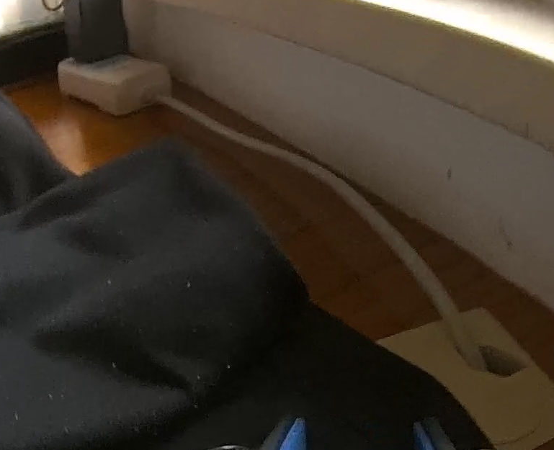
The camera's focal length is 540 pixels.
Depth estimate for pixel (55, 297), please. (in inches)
7.3 in.
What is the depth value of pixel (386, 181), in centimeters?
27.3 cm.
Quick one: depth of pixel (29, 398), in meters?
0.156 m.
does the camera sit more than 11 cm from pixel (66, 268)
Yes.
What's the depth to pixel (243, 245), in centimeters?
19.7 cm.
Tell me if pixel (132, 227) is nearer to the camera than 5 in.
No.
